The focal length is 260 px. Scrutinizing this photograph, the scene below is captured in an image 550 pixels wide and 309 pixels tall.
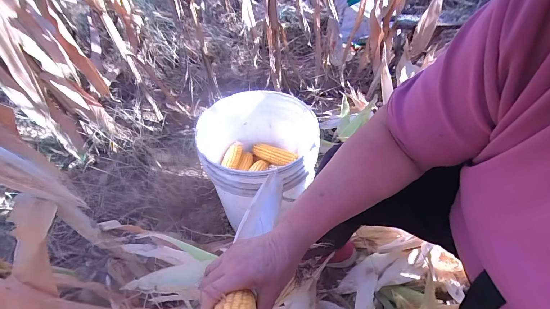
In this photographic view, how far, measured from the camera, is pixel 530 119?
188 millimetres

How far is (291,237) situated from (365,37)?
5.342 ft

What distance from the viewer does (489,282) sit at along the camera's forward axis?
286 millimetres

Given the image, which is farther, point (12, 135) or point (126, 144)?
point (12, 135)

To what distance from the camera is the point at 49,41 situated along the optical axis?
855 mm

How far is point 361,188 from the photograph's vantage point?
336mm

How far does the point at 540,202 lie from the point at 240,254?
0.285 m

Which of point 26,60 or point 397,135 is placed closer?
point 397,135

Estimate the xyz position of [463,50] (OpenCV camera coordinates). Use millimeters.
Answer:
(165, -91, 229)

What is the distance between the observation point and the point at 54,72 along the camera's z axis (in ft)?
2.885

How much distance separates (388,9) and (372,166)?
3.698 ft

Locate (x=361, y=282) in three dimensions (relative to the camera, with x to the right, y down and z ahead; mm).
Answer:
(213, 317, 645)

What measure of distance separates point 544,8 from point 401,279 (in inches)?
25.42

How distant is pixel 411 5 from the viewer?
2056mm

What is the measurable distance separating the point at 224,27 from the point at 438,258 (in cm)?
151.4

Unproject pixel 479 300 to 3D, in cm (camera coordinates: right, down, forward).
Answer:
(23.3, 16.7, 29.8)

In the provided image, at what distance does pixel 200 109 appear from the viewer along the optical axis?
1.478m

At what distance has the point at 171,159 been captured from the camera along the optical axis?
1.166 metres

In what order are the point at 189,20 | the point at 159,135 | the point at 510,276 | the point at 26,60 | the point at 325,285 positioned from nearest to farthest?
the point at 510,276, the point at 325,285, the point at 26,60, the point at 159,135, the point at 189,20

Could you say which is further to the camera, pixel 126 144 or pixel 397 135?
pixel 126 144

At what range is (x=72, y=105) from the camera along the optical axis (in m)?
1.010

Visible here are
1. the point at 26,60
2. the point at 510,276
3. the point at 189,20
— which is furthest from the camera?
the point at 189,20

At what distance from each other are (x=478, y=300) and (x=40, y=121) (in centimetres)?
131.0
